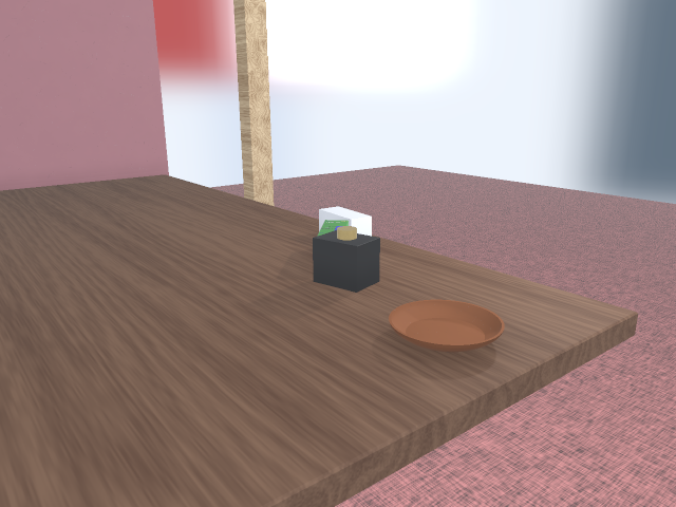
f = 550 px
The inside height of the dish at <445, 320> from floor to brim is 0.6 inches.
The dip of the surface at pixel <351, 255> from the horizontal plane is 90 degrees.
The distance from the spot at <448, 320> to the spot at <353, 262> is 5.6 inches.
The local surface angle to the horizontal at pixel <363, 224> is 90 degrees.
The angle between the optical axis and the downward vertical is 74 degrees.
